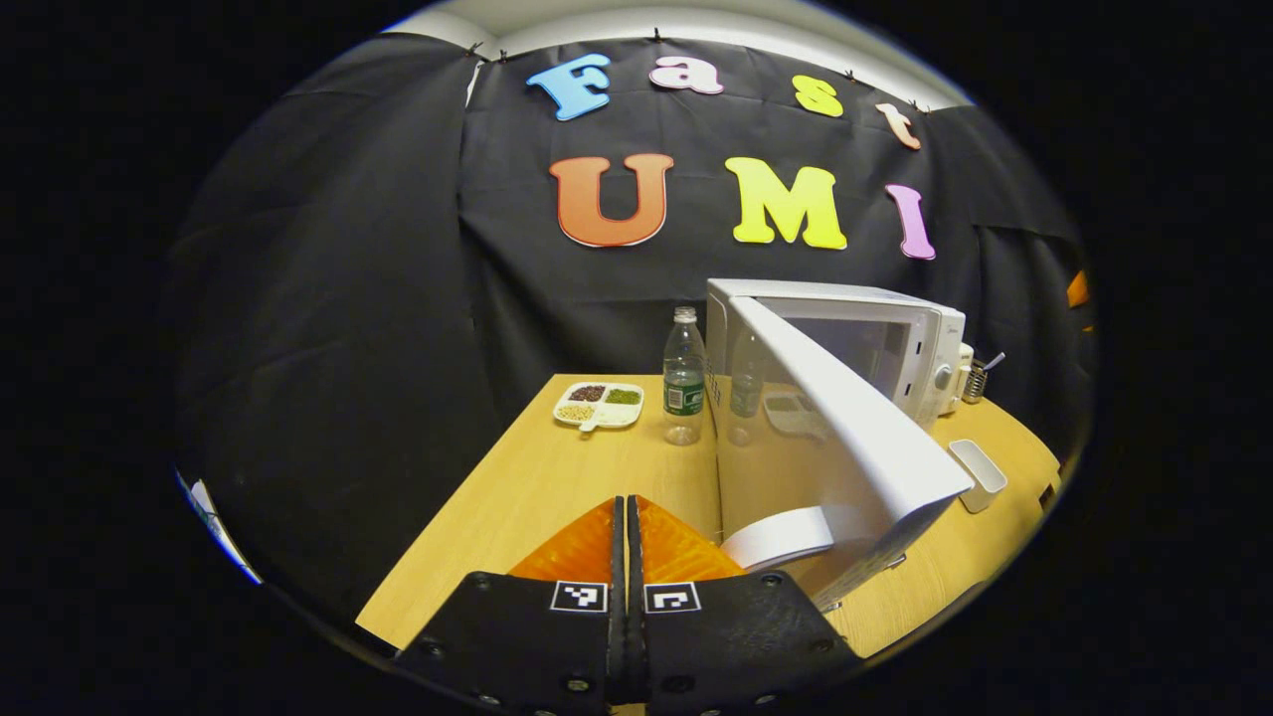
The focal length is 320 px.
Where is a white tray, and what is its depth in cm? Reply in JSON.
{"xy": [612, 416], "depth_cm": 54.9}
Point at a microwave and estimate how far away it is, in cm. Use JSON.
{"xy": [802, 523], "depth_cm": 9.7}
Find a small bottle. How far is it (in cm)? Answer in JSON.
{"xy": [682, 351], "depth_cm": 44.4}
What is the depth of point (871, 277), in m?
0.744
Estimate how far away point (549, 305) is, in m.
0.786
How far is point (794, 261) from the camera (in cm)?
77.1
